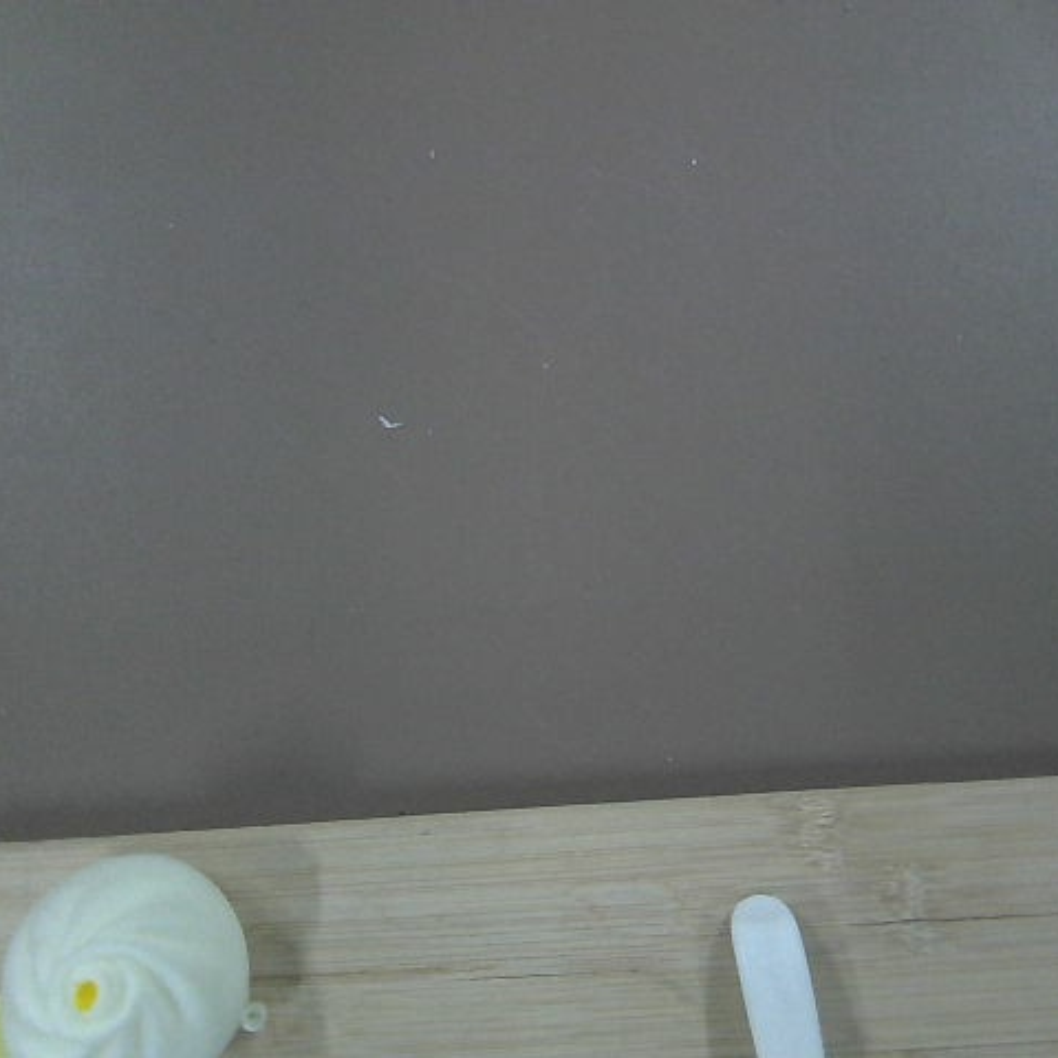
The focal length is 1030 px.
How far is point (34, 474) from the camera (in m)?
0.325
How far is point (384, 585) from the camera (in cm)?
31.2
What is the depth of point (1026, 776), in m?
0.289
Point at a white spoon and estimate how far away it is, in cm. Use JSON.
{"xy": [770, 957], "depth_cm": 25.6}
